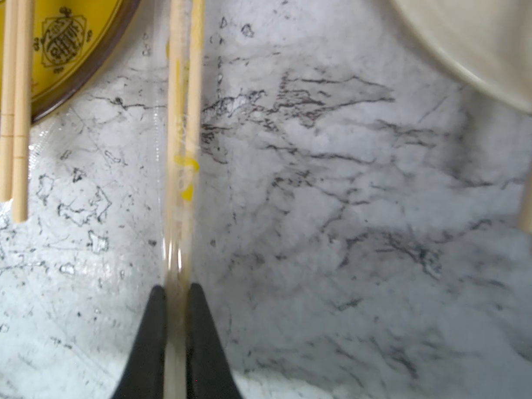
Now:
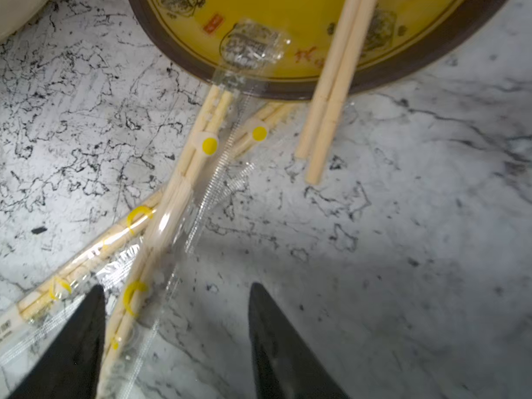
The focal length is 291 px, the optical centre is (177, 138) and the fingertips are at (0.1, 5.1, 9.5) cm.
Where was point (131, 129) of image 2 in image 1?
out of view
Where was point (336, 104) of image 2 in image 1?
[18, 139]
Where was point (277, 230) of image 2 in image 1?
[44, 254]
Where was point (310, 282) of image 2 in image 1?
[80, 290]
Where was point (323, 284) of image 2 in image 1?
[91, 287]
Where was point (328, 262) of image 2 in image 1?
[90, 266]
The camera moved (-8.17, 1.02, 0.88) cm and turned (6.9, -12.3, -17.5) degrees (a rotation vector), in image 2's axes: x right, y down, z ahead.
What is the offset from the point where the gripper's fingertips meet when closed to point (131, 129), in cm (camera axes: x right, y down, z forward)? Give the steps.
In image 1: out of view, so can't triangulate
Depth by eye ≈ 14.2 cm
Right of the camera = (x − centre x) × depth ÷ focal length = (131 − 177) × 14.2 ÷ 291 = -2.2 cm
Down from the camera = (y − centre y) × depth ÷ focal length = (129 − 138) × 14.2 ÷ 291 = -0.4 cm
Offset = (right, down, depth) − fingertips = (-2.2, -0.4, 14.2) − (0.1, 5.1, 9.5) = (-2.3, -5.5, 4.7) cm
Between the fingers? no
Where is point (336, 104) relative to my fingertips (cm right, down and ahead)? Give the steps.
In image 1: (18, 139)
Lens distortion: small
Without the rotation = (18, 139) rotated by (-6.9, 12.3, 17.5) degrees = (92, 137)
Shift in x = 92 − 336 = -244 px
Pixels from centre = 92 − 177 = -85 px
Depth = (focal length × move right − pixels from centre × move ahead) ÷ shift = (291 × (-8.17) − (-85) × 0.88) ÷ (-244) = (-2377.47 − (-74.8)) ÷ (-244) = -2302.67 ÷ (-244) = 9.4 cm
Right of the camera = (x − centre x) × depth ÷ focal length = (336 − 177) × 9.4 ÷ 291 = 5.1 cm
Down from the camera = (y − centre y) × depth ÷ focal length = (104 − 138) × 9.4 ÷ 291 = -1.1 cm
Offset = (right, down, depth) − fingertips = (5.1, -1.1, 9.4) − (0.1, 5.1, 9.5) = (5.0, -6.2, -0.1) cm
Between the fingers? no
